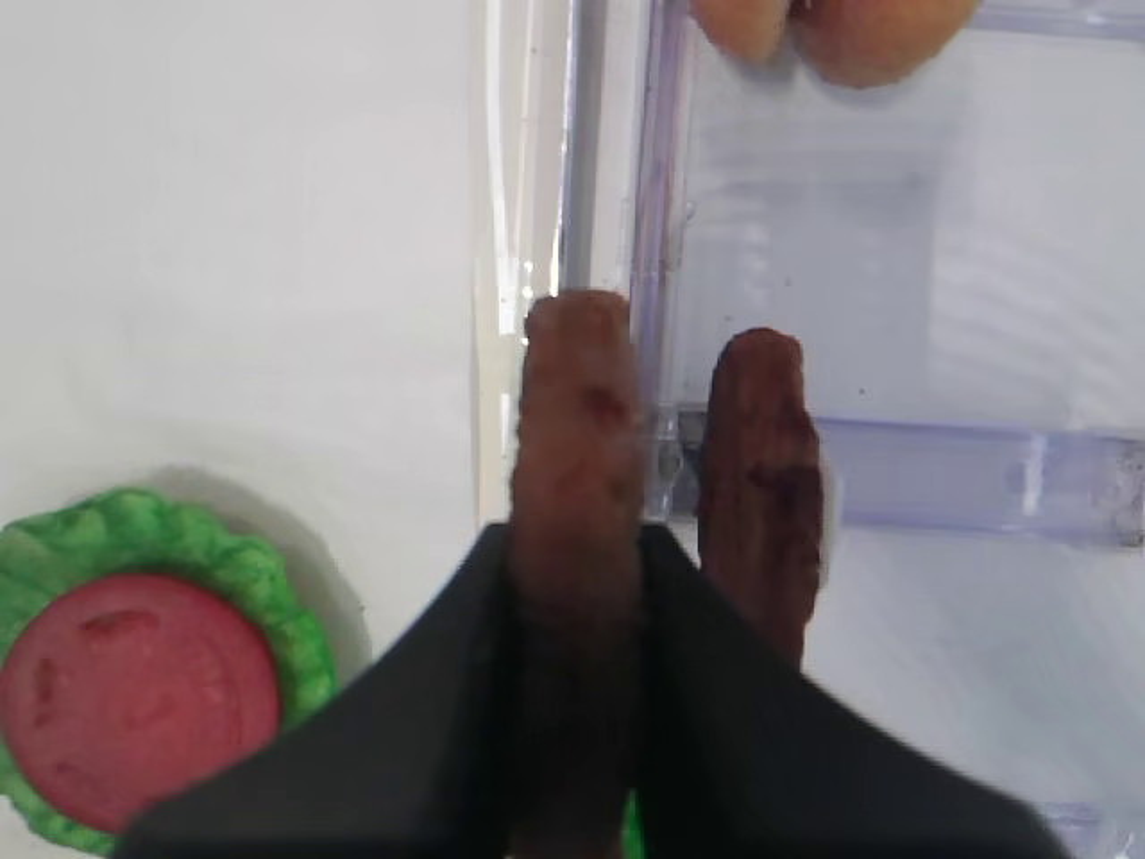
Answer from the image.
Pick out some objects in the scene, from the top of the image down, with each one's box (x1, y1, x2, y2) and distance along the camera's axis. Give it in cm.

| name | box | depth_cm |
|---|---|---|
| orange-brown toy food | [791, 0, 980, 88] | 18.8 |
| clear plastic container | [632, 0, 1145, 818] | 25.9 |
| green lettuce leaf | [0, 489, 338, 855] | 25.7 |
| red tomato slice | [0, 574, 281, 834] | 25.5 |

